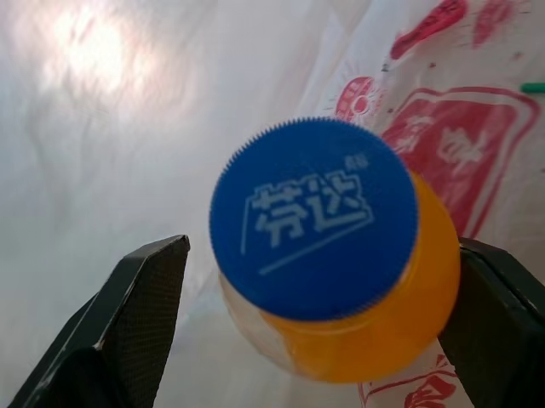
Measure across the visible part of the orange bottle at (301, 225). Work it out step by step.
Real span ≈ 5.8 cm
Endpoints: (232, 157), (424, 348)
Apparent span = √((424 − 232)² + (348 − 157)²) = 271 px
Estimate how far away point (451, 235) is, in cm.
7.2
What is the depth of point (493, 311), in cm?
7.0
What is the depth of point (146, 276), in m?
0.072
